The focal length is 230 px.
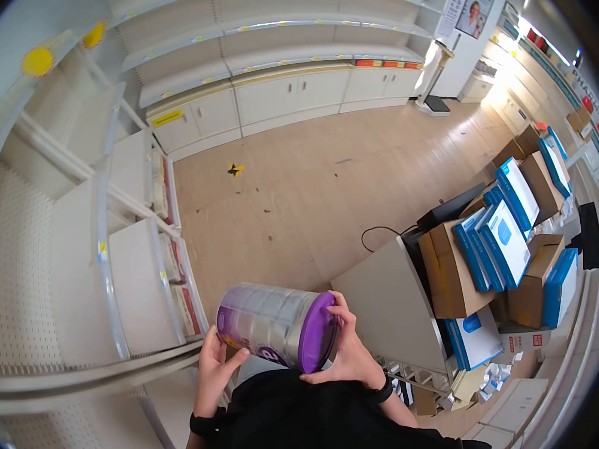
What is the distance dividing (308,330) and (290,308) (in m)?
0.041

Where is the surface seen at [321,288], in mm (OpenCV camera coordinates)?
(141, 390, 1381)

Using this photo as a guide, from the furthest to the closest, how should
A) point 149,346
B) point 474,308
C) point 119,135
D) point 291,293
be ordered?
point 119,135 > point 149,346 > point 474,308 > point 291,293

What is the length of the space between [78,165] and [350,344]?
963mm

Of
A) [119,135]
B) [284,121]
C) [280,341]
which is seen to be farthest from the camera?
[284,121]

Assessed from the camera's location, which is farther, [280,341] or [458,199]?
[458,199]

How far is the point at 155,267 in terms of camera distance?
818 mm

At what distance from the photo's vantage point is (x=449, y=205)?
0.687 meters

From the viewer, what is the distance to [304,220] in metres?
1.530

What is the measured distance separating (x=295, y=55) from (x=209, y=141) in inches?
36.69

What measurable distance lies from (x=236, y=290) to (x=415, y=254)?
0.527 meters

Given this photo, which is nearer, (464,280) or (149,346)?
(464,280)

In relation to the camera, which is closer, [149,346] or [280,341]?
[280,341]

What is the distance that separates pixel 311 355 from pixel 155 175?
1.318 meters

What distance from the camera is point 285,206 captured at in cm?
155.2

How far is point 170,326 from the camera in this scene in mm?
735

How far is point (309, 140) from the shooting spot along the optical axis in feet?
6.066

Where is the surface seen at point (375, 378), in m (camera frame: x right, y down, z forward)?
(0.122, 0.232, 0.280)

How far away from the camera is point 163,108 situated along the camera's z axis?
1156 mm

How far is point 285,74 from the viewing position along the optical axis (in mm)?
1401

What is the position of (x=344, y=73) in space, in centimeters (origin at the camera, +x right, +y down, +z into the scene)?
(38.3, -118.7, 150.2)

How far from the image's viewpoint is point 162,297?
0.777 m

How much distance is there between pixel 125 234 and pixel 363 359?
1.065 meters
